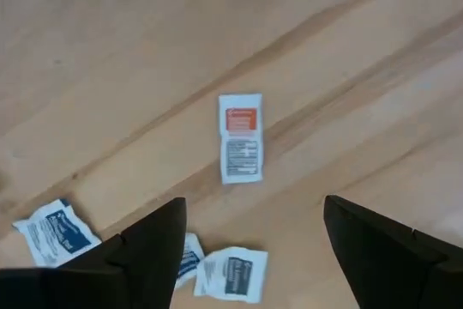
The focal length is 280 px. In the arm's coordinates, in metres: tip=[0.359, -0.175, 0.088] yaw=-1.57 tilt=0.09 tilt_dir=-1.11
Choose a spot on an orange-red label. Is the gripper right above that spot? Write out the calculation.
Orange-red label: at (241, 116)
Spot straight below the gripper: (232, 145)
Offset right in the picture: about 0.006 m
Offset up in the picture: about 0.020 m
Picture right, in the arm's axes = (cos(yaw), sin(yaw)) = (cos(-1.57), sin(-1.57)) = (0.001, -1.000)
Picture up, in the arm's axes = (-sin(yaw), cos(yaw)) = (1.000, 0.001)
Move = offset right * picture right + offset up * picture up = 0.006 * (0.001, -1.000) + 0.020 * (1.000, 0.001) = (0.020, -0.006) m
Goal = tip + move = (0.359, -0.175) + (0.020, -0.006) = (0.379, -0.181) m
Distance to move = sqrt(0.020^2 + (-0.006)^2) = 0.021 m
Lined up (within 0.02 m)? 0.021 >= 0.02, so no
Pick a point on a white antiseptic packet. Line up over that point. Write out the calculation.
White antiseptic packet: at (58, 235)
Spot straight below the gripper: (232, 145)
Offset right in the picture: about -0.130 m
Offset up in the picture: about -0.065 m
Picture right, in the arm's axes = (cos(yaw), sin(yaw)) = (cos(-1.57), sin(-1.57)) = (0.001, -1.000)
Picture up, in the arm's axes = (-sin(yaw), cos(yaw)) = (1.000, 0.001)
Move = offset right * picture right + offset up * picture up = -0.130 * (0.001, -1.000) + (-0.065) * (1.000, 0.001) = (-0.065, 0.130) m
Goal = tip + move = (0.359, -0.175) + (-0.065, 0.130) = (0.294, -0.045) m
Distance to move = sqrt((-0.065)^2 + 0.130^2) = 0.145 m
Lined up before moving (within 0.02 m)? 0.145 >= 0.02, so no
